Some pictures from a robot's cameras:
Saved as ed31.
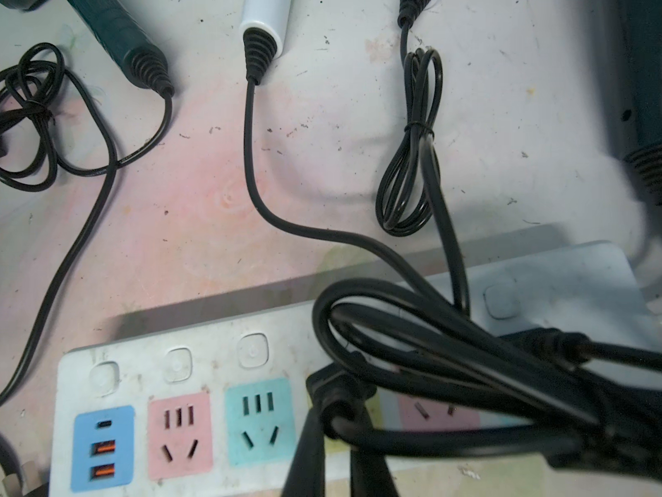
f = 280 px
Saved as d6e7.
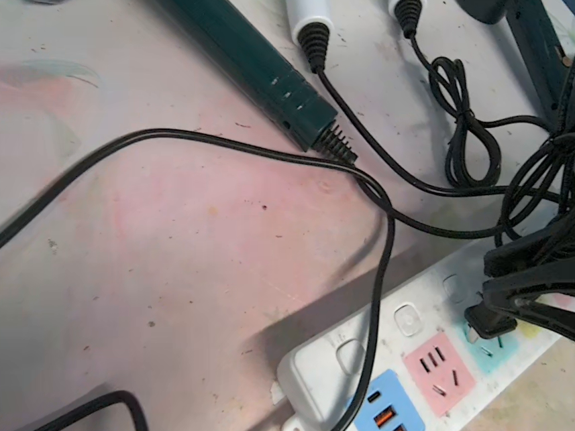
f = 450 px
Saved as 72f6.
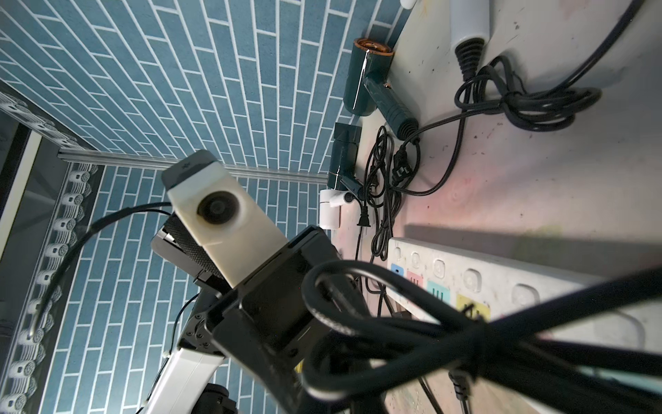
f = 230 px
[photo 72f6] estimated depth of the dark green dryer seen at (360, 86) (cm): 44.0
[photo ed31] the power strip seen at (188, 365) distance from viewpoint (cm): 14.5
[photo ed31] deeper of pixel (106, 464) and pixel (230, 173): pixel (230, 173)
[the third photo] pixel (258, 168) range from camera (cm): 93.2
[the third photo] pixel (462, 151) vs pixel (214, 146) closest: pixel (462, 151)
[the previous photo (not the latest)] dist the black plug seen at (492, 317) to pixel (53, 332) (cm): 21.6
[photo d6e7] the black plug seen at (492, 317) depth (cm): 22.5
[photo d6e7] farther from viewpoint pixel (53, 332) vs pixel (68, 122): pixel (68, 122)
